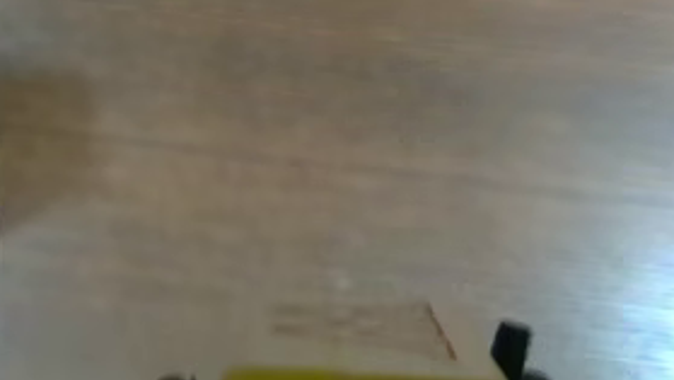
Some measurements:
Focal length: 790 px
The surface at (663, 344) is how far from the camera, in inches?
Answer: I'd estimate 8.2in.
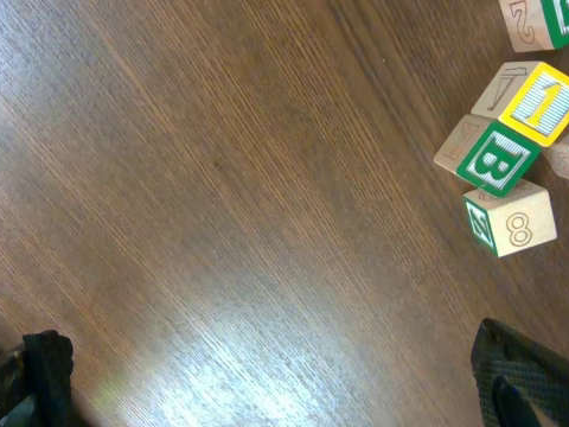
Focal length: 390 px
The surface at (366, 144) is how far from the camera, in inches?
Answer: I'd estimate 8.8in.
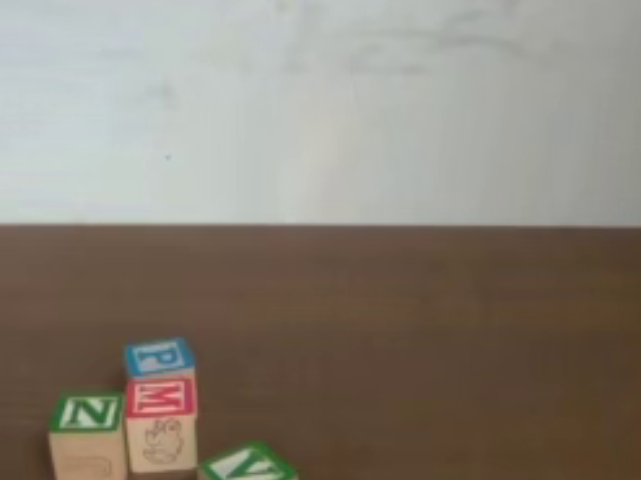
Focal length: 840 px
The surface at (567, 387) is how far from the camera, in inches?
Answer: I'd estimate 17.6in.
